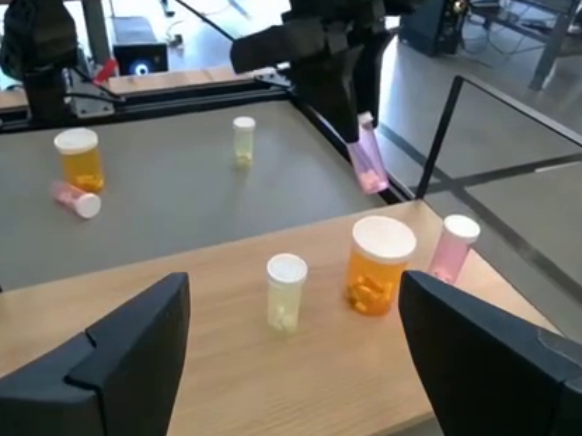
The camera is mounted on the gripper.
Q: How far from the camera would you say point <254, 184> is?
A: About 57 cm
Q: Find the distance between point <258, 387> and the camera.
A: About 30 cm
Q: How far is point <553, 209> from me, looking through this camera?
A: About 209 cm
